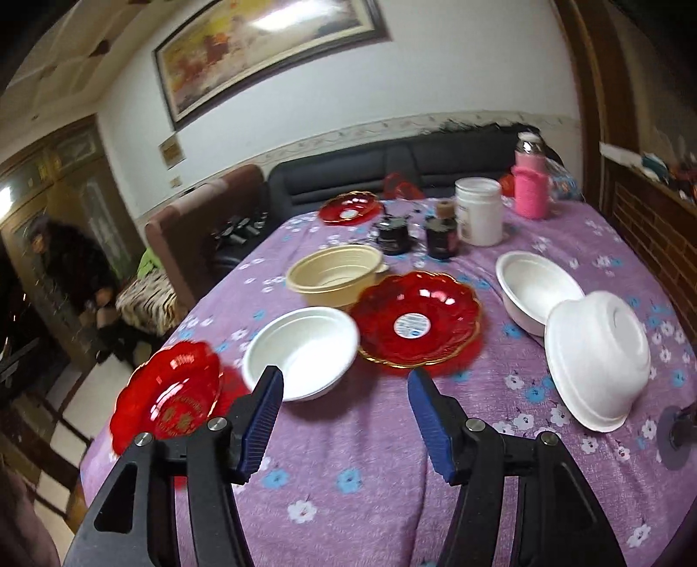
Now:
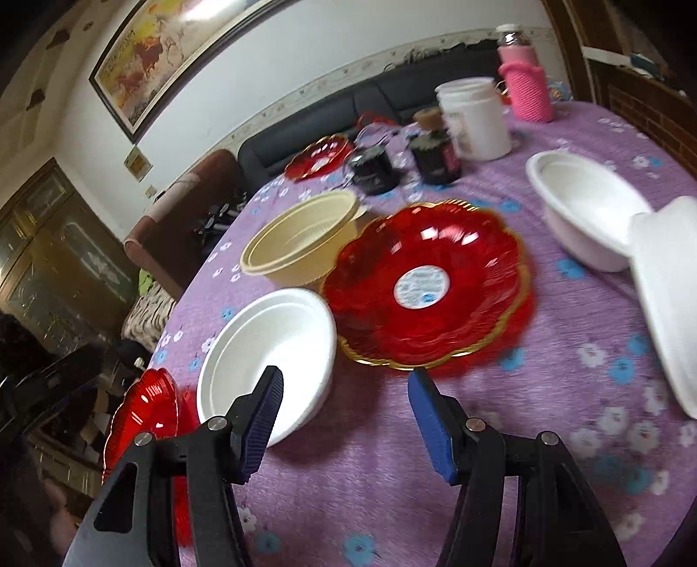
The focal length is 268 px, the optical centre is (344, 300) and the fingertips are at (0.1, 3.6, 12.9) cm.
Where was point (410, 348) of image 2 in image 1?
[399, 359]
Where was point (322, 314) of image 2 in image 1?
[350, 327]
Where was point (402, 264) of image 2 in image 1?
[403, 308]
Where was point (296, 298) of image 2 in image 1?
[330, 314]
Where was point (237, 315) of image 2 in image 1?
[282, 316]
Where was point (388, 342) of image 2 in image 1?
[386, 353]
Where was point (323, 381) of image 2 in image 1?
[344, 368]
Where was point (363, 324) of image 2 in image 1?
[371, 339]
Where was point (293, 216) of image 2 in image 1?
[330, 255]
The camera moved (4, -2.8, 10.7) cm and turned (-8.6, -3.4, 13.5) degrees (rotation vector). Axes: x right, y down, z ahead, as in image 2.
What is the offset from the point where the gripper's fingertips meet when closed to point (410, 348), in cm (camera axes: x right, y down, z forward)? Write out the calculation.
Same point in image 1: (399, 359)
Lens distortion: small
With the camera's turn undone = (399, 359) rotated by (8.6, 3.4, -13.5) degrees = (422, 303)
Shift in y = 303 - 348 = -45 px
Pixels from centre = 303 - 300 = 3 px
Depth = (focal length * move down - pixels from centre * move ahead) / shift = (268 * (-2.8) - 3 * 10.7) / (-45) = (-750.4 - 32.1) / (-45) = -782.5 / (-45) = 17.4 cm
Right of the camera = (x - centre x) * depth / focal length = (410 - 344) * 17.4 / 268 = 4.3 cm
Down from the camera = (y - centre y) * depth / focal length = (348 - 300) * 17.4 / 268 = 3.1 cm
From the fingertips = (right, down, depth) - fingertips = (4.3, 3.1, 17.4) - (0.1, 3.6, 12.9) = (4.2, -0.5, 4.5) cm
If I closed now, would that point be between the fingertips? no
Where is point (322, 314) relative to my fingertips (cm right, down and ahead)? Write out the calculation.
Same point in image 1: (350, 327)
Lens distortion: small
With the camera's turn undone = (350, 327) rotated by (8.6, 3.4, -13.5) degrees = (367, 283)
Shift in x = 367 - 322 = 45 px
Pixels from centre = 367 - 344 = 23 px
Depth = (focal length * move right - pixels from centre * move ahead) / shift = (268 * 4 - 23 * 10.7) / 45 = (1072 - 246.1) / 45 = 825.9 / 45 = 18.4 cm
Right of the camera = (x - centre x) * depth / focal length = (322 - 344) * 18.4 / 268 = -1.5 cm
Down from the camera = (y - centre y) * depth / focal length = (314 - 300) * 18.4 / 268 = 1.0 cm
From the fingertips = (right, down, depth) - fingertips = (-1.5, 1.0, 18.4) - (0.1, 3.6, 12.9) = (-1.6, -2.6, 5.5) cm
If I closed now, would that point be between the fingertips? no
